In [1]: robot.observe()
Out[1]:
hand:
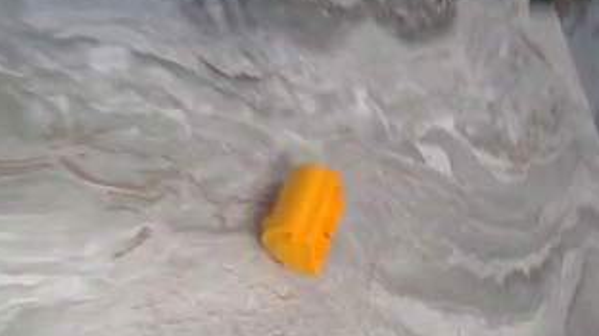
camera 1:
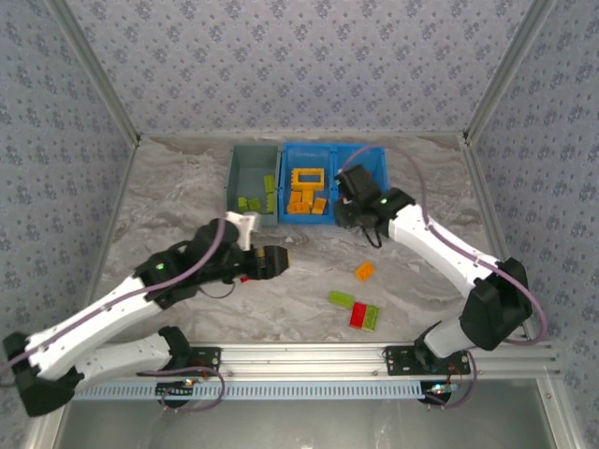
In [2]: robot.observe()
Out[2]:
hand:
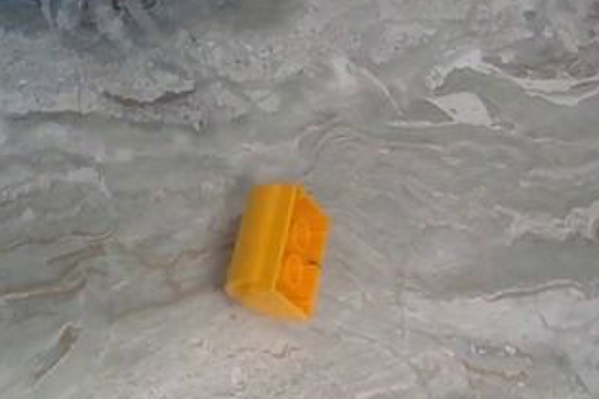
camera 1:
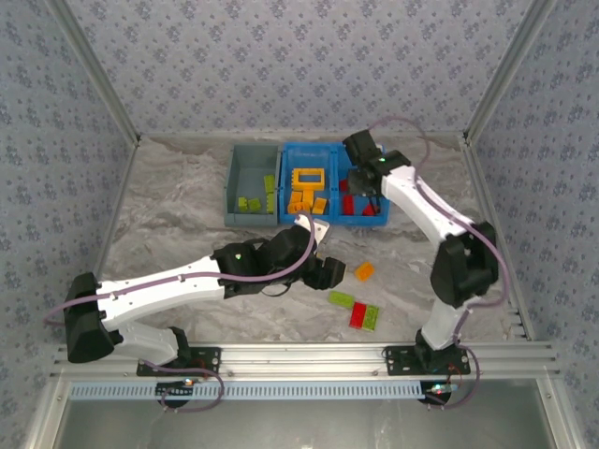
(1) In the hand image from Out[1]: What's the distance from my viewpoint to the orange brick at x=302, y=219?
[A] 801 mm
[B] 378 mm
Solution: B
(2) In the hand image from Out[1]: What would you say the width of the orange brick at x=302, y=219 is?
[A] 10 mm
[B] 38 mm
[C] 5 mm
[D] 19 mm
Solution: B
